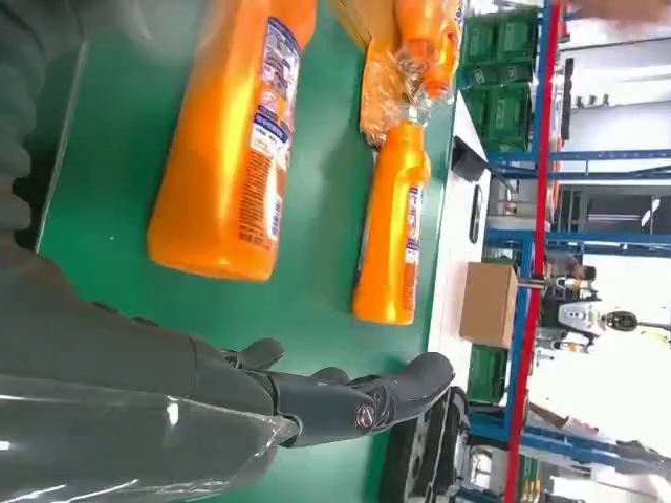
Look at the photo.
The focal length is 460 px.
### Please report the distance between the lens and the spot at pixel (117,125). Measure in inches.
10.8 in

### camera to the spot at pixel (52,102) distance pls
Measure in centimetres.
23.9 cm

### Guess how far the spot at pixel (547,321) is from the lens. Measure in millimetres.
3797 mm

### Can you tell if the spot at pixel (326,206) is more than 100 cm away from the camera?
no

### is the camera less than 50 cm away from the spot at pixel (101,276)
yes

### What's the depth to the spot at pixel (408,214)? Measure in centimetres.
56.5 cm

